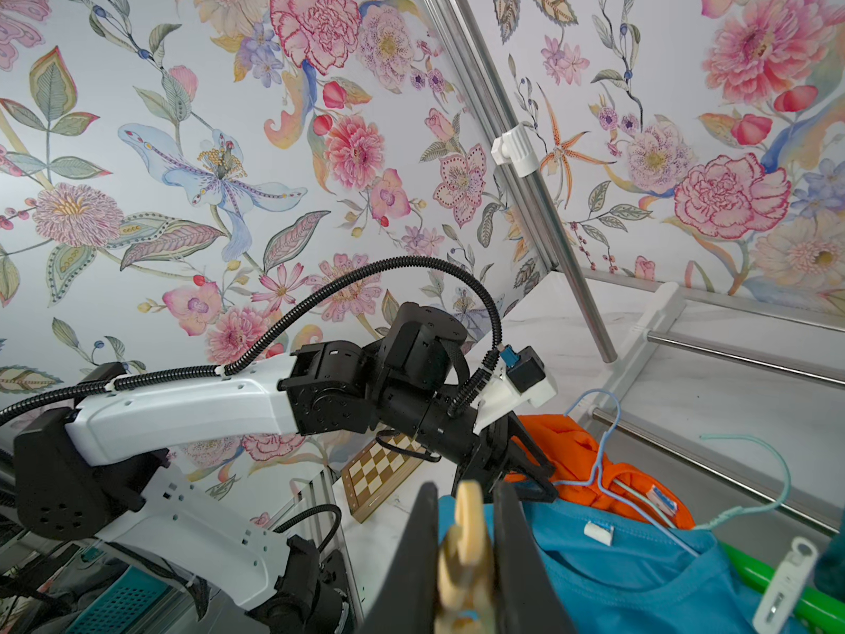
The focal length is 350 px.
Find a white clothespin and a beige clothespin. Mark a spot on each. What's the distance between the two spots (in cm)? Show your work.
White clothespin: pixel (787, 586), depth ≈ 24.2 cm
Beige clothespin: pixel (466, 573), depth ≈ 6.9 cm
Offset in the image plane ≈ 25.7 cm
Depth offset = 24.2 - 6.9 = 17.3 cm
Distance = sqrt(offset in the image plane^2 + depth offset^2) = sqrt(25.7^2 + 17.3^2) = 31.0 cm
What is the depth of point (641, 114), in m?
0.55
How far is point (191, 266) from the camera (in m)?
0.63
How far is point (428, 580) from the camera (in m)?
0.07
